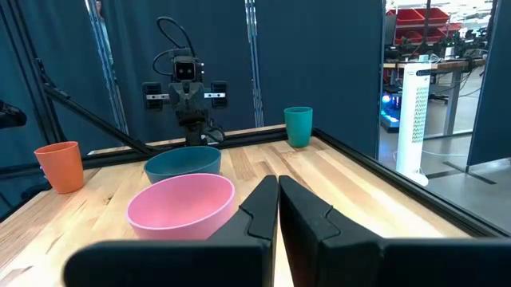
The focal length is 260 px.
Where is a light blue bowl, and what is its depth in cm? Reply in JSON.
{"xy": [190, 159], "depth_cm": 57.5}
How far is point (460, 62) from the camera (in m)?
2.424
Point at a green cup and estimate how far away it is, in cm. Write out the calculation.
Pixel: (299, 114)
Edges: (286, 127), (311, 127)
Apparent size = 311 - 286 = 25 px
Actual size ≈ 7.0 cm
Depth = focal length · actual size / apparent size = 260 · 7.0 / 25 = 72.8 cm
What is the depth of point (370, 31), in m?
1.595
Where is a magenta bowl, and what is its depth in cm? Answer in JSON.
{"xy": [181, 208], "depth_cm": 39.8}
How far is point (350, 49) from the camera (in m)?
1.607
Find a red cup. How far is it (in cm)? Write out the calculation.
Pixel: (59, 158)
Edges: (55, 143), (67, 192)
Apparent size = √((67 - 55)² + (192 - 143)²) = 50 px
Actual size ≈ 11.4 cm
Depth = focal length · actual size / apparent size = 260 · 11.4 / 50 = 59.3 cm
